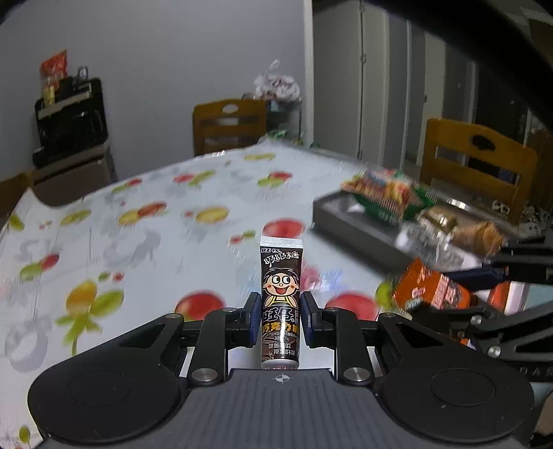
### The fruit-print tablecloth located at (138, 242) is how far from the camera? Answer in a sentence.
The fruit-print tablecloth located at (138, 242) is at a depth of 36 cm.

### The orange packet located at (429, 294): more than 20 cm from the lens or not? Return a boolean.
False

### Give me the depth of the spot at (176, 288). Answer in a sentence.
The camera sees the spot at (176, 288) at a depth of 28 cm.

### distance from camera to the brown candy tube located at (281, 297)? Answer in a sentence.
The brown candy tube located at (281, 297) is at a depth of 14 cm.

### How far apart are the orange packet located at (429, 294) and the spot at (226, 92) in real space, point to point? Answer in a sentence.
The orange packet located at (429, 294) and the spot at (226, 92) sit about 159 cm from each other.

